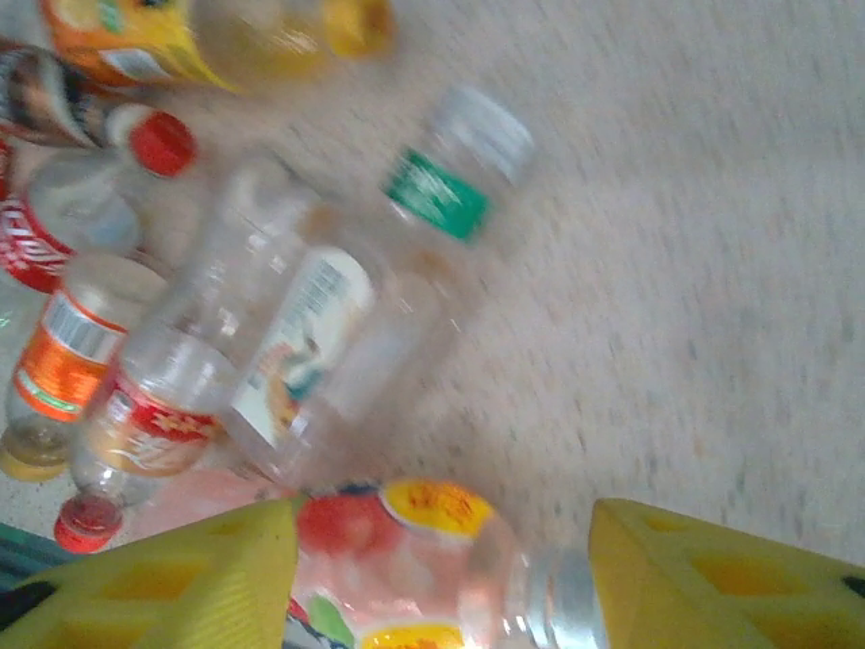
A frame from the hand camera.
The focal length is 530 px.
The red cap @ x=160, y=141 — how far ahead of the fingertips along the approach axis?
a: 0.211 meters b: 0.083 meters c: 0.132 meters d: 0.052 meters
a
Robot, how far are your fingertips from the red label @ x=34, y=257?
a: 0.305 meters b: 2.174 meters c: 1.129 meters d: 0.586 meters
a
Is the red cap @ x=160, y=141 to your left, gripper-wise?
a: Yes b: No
a
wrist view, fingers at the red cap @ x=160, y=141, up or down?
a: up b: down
a
